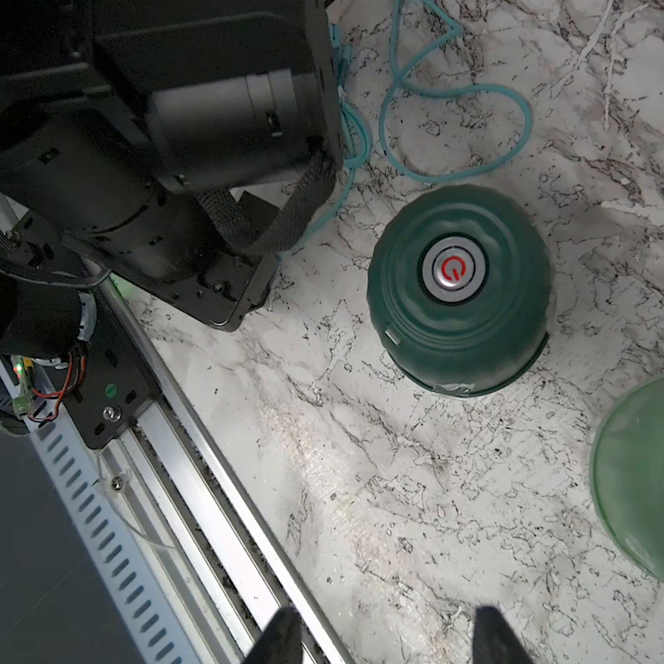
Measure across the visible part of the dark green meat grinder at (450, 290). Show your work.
Real size ≈ 7.6 cm
Edge pixels: (368, 290), (552, 290)
Size in the image = 552 − 368 = 184 px
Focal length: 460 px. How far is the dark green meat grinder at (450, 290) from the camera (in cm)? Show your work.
Distance from the camera = focal length × real size ÷ size in the image = 460 × 7.6 ÷ 184 = 19.0 cm
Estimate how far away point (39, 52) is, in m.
0.116
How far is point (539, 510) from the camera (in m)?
0.275
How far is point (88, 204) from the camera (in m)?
0.155
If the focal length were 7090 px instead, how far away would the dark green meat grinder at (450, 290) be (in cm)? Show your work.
Distance from the camera = focal length × real size ÷ size in the image = 7090 × 7.6 ÷ 184 = 292.8 cm
